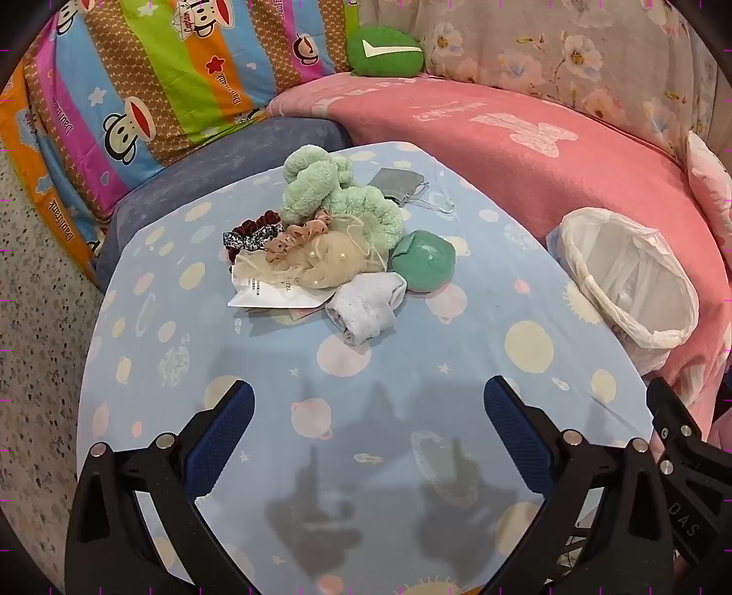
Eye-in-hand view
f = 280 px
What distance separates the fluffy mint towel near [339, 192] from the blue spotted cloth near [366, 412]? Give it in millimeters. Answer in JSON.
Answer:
{"result_mm": 206}
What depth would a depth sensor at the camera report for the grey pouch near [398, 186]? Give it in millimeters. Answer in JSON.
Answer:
{"result_mm": 380}
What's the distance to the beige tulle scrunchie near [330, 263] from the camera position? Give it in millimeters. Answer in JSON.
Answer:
{"result_mm": 232}
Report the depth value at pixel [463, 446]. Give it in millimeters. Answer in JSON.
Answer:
{"result_mm": 185}
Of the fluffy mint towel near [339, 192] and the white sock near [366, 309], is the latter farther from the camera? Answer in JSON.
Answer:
{"result": false}
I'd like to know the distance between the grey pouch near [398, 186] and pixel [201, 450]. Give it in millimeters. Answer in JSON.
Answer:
{"result_mm": 388}
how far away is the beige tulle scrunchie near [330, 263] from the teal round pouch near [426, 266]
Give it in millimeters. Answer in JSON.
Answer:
{"result_mm": 92}
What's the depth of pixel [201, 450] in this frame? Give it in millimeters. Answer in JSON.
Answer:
{"result_mm": 64}
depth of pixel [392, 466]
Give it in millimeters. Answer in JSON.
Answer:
{"result_mm": 183}
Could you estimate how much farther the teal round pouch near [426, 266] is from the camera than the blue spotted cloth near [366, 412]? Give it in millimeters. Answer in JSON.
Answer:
{"result_mm": 50}
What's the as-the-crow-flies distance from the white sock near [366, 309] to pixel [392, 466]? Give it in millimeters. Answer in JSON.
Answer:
{"result_mm": 127}
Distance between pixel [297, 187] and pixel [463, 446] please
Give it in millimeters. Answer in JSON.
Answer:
{"result_mm": 268}
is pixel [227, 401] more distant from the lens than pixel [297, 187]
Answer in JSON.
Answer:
{"result": false}
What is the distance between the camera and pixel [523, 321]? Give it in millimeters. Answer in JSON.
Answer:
{"result_mm": 246}
